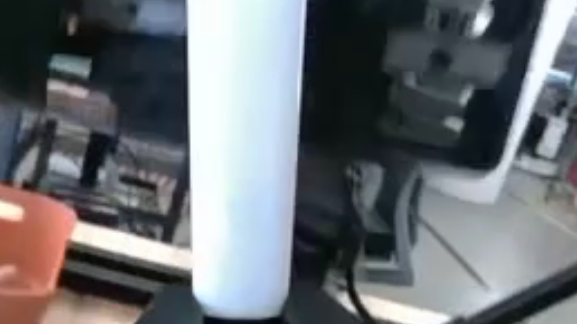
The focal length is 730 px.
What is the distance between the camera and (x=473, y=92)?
0.640ft

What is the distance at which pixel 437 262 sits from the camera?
3854 millimetres

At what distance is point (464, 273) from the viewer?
377.8cm

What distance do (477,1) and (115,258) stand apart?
588mm

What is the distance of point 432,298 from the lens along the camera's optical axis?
3318 millimetres

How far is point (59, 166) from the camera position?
320.0 cm

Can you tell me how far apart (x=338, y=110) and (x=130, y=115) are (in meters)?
0.058

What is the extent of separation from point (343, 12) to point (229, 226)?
4.09 inches

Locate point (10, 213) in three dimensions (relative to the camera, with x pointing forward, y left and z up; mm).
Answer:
(626, 252, -46)

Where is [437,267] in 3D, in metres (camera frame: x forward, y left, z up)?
(3.763, -0.728, -0.529)

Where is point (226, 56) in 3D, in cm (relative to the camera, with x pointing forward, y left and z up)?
(8.5, 0.7, 1.2)

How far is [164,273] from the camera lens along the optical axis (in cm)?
71.6

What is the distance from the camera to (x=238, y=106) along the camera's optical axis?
8.7 cm

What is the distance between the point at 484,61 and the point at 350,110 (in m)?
0.036

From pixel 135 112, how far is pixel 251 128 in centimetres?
12.0

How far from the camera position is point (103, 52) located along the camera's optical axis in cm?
19.7

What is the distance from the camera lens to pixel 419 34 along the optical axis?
0.190 m
